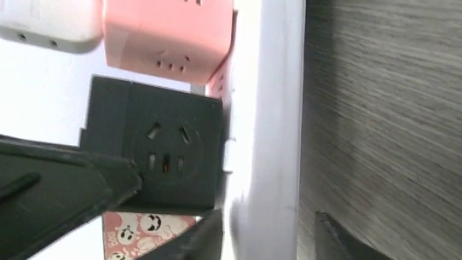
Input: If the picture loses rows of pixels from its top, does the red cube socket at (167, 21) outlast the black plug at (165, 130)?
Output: No.
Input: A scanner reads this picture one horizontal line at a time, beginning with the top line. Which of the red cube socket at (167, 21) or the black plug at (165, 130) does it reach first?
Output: The red cube socket.
